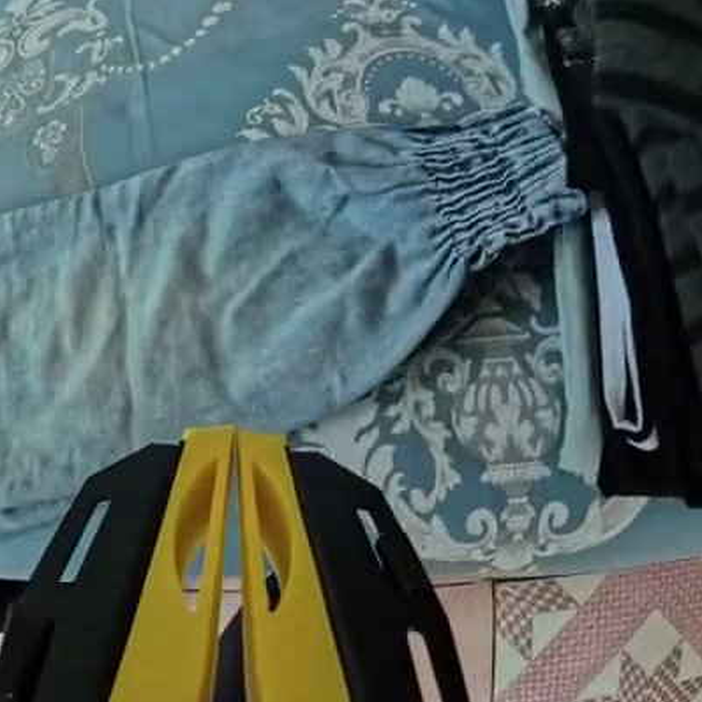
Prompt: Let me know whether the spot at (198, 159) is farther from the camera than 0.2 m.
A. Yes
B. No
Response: A.

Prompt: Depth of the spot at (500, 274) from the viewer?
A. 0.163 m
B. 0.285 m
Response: B.

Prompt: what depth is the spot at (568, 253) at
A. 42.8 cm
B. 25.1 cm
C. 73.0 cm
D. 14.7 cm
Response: B.

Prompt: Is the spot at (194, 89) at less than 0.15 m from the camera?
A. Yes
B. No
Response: B.

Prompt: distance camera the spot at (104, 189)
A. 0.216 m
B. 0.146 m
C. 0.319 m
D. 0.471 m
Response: C.

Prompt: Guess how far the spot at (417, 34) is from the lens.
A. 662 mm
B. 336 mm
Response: B.

